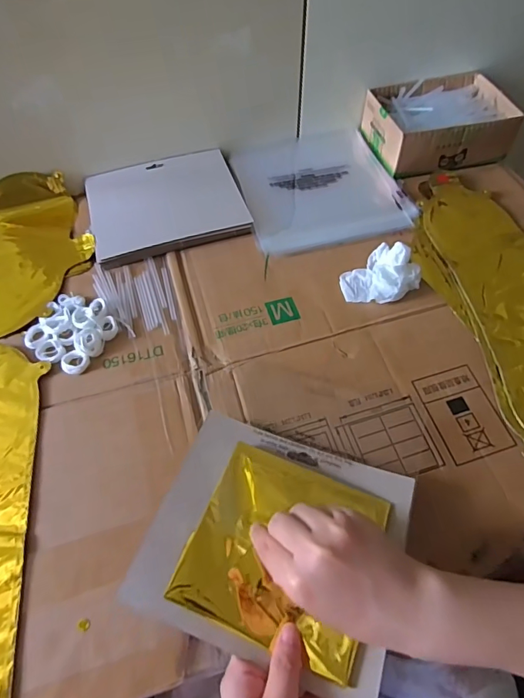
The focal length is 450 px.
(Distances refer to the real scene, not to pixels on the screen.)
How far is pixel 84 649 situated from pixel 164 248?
1.350 feet

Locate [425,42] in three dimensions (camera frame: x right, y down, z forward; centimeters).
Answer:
(25.3, -47.6, 66.1)

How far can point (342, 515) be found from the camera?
1.036 feet

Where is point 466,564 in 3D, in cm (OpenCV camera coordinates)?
(17.2, 18.0, 39.1)

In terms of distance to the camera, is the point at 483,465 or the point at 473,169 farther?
the point at 473,169

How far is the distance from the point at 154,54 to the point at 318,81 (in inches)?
9.48

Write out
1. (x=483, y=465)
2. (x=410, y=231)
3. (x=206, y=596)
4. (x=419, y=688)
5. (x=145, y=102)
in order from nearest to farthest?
1. (x=206, y=596)
2. (x=483, y=465)
3. (x=419, y=688)
4. (x=410, y=231)
5. (x=145, y=102)

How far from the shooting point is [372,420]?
451 mm

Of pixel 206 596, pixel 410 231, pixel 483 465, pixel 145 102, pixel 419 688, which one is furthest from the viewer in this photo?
pixel 145 102

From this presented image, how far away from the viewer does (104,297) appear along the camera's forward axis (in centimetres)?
52.4

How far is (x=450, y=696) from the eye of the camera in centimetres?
46.5

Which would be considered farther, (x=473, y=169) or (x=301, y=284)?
(x=473, y=169)

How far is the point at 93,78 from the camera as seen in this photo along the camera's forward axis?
1.933 ft

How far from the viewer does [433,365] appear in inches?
18.85

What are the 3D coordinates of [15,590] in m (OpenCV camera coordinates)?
(-0.198, 0.194, 0.379)

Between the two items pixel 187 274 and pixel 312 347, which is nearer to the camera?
pixel 312 347

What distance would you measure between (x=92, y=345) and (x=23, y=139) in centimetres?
31.1

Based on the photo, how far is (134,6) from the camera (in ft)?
1.873

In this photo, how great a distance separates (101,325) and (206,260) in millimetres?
148

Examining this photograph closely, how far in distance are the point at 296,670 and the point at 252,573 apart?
66mm

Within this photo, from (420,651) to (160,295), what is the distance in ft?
1.337

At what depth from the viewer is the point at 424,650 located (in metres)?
0.286

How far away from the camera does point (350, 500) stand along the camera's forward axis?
1.273 feet
